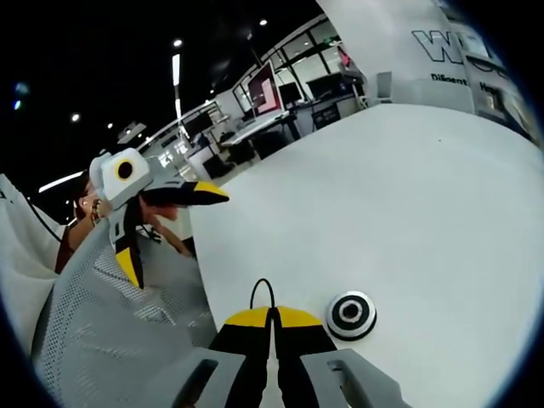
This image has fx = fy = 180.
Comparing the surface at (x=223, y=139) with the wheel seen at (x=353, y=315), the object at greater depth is the surface at (x=223, y=139).
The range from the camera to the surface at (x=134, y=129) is 297.9 cm.
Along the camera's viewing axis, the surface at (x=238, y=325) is 7.6 cm out.
